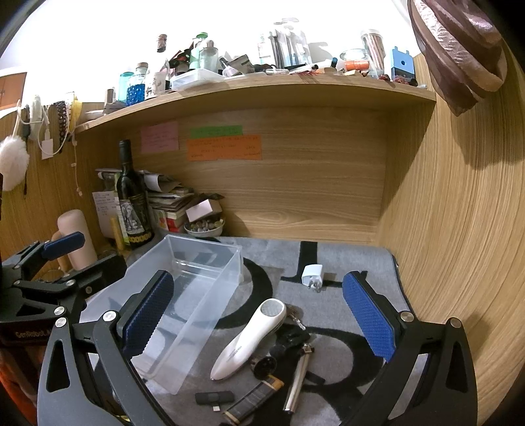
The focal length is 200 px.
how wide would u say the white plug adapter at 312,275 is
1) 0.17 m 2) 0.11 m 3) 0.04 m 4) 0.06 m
3

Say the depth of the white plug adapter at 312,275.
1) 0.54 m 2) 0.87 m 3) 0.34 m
3

